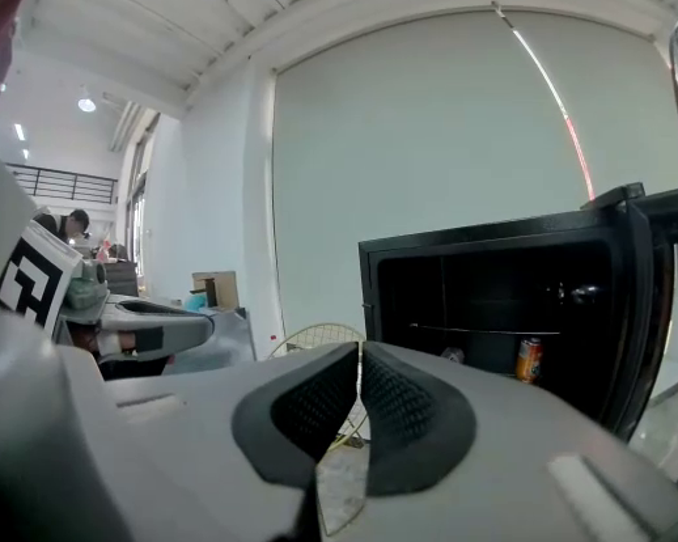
Compare the spot at [257, 265] with the orange can at [530, 358]: which one is closer to the camera?
The orange can at [530, 358]
Could you estimate how far the spot at [518, 187] is from the camera in centimeters?
59.9 cm
Compare the depth of the spot at [227, 81] and the spot at [403, 138]; which is closer to the camera?
The spot at [403, 138]
I need to know if the spot at [369, 295] is closer than 70 cm to the camera. Answer yes or no.
Yes
What's the distance from my viewpoint to the spot at [267, 221] in centimeters?
121.9 cm
The spot at [240, 88] — depth in centimeters?
104.5 cm
How far from the orange can at [530, 358] is the spot at [369, 295] in centimeters?
43.7 cm
